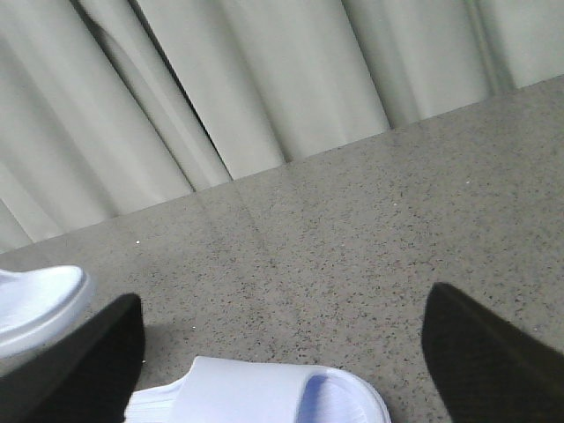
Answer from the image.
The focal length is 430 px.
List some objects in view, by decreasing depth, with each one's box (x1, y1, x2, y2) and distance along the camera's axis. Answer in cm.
white curtain: [0, 0, 564, 250]; 68.7 cm
white slipper: [0, 266, 94, 358]; 33.4 cm
white slipper: [125, 357, 390, 423]; 25.8 cm

